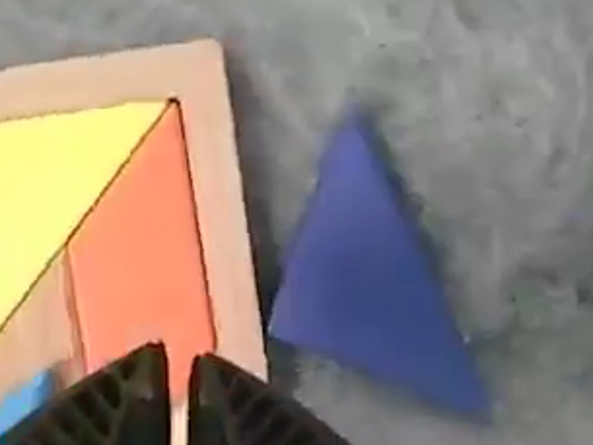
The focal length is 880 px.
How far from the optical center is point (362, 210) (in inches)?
6.79

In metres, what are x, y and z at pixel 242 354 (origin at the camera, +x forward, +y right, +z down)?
(0.171, -0.011, 0.026)

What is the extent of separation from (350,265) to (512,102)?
0.152ft

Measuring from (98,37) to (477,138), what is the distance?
79 mm

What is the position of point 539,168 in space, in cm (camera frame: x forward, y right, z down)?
(18.3, 4.8, -1.1)

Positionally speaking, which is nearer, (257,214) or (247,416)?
(247,416)

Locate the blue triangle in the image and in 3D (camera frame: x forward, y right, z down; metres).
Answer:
(368, 284), at (0.174, 0.014, 0.012)

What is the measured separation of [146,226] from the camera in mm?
168

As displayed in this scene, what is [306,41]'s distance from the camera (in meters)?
0.177

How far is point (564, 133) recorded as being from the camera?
183mm

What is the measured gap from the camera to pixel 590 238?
185 mm

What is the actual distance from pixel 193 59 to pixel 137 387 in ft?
0.246

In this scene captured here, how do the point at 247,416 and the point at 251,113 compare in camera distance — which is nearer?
the point at 247,416

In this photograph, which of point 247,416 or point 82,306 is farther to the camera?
point 82,306

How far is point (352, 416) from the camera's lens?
184 millimetres

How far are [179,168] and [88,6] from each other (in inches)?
1.50

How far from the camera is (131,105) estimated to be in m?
0.166

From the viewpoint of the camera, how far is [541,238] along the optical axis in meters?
0.184
